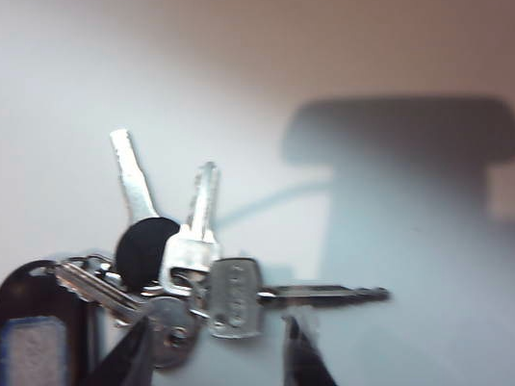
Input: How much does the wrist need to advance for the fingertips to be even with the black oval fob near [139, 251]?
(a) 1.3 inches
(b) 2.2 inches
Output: b
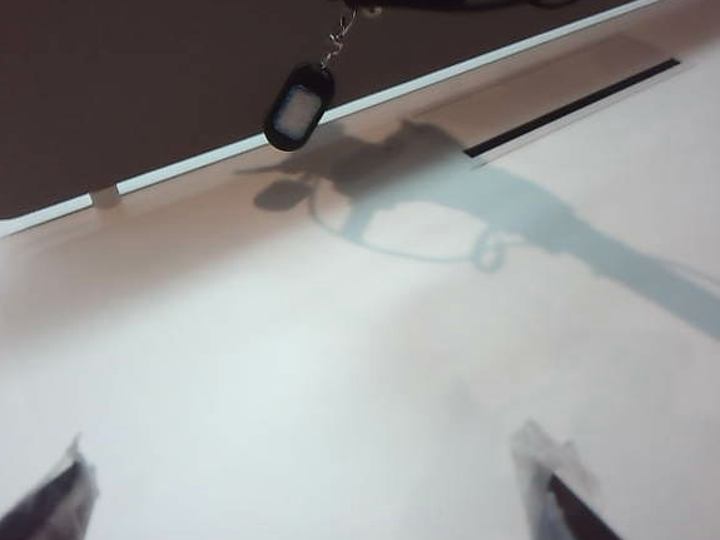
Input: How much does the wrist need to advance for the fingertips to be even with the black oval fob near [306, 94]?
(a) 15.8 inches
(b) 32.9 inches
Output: a
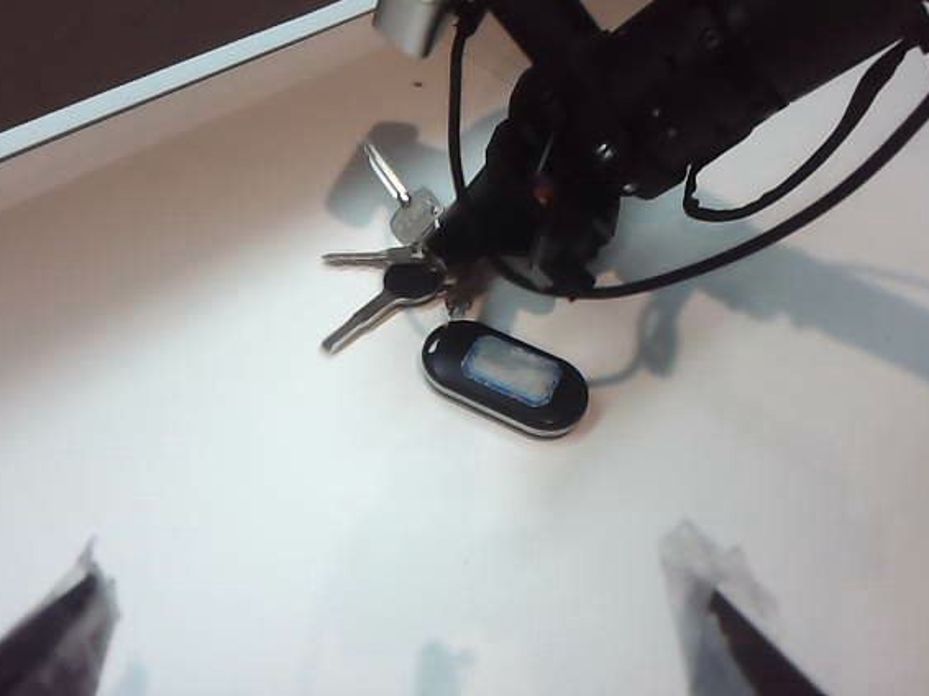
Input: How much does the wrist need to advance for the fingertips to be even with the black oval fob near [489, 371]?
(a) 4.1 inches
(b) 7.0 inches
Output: b
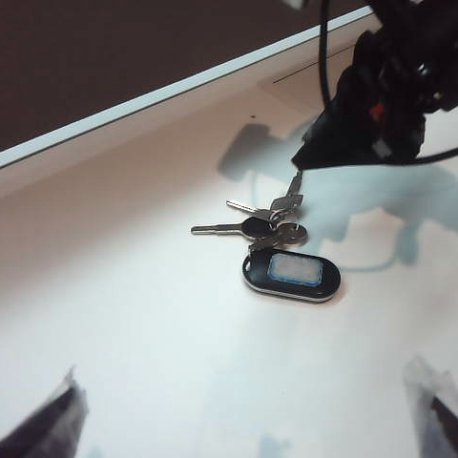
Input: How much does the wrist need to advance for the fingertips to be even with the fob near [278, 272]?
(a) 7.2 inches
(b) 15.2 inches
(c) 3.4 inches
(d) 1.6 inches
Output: a
